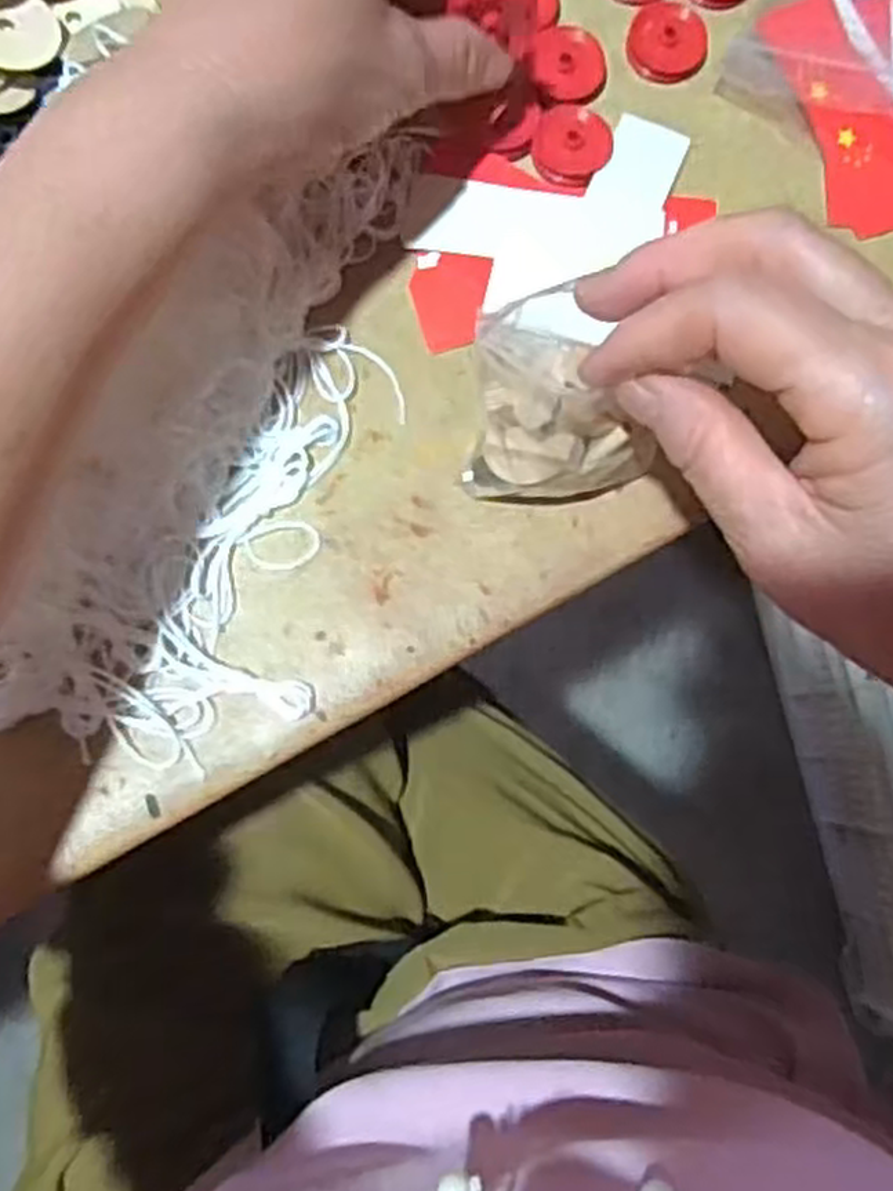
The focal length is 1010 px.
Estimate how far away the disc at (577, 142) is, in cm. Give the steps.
Opposite edges: (572, 105), (572, 188)
Actual span ≈ 3.0 cm
Apparent span = 188 - 105 = 83 px
Depth = focal length * actual span / apparent span = 1010 * 3.0 / 83 = 36.5 cm
